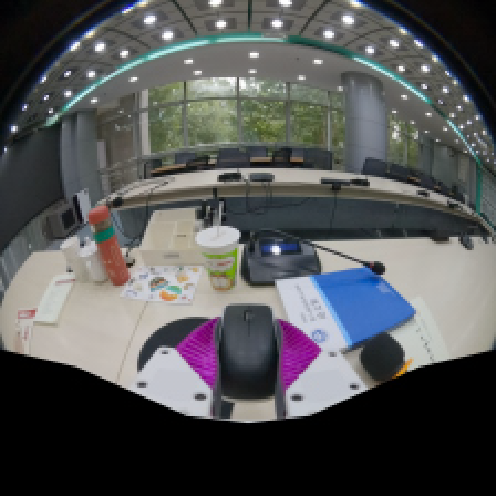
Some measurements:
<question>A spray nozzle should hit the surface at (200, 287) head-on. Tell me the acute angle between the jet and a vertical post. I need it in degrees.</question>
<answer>About 0°</answer>
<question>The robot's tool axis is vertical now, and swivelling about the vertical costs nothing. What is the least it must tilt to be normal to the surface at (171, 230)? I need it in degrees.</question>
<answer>About 30°</answer>
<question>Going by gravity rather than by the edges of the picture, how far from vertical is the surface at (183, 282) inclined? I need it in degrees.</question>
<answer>About 89°</answer>
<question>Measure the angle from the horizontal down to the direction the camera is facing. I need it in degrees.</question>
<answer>About 31°</answer>
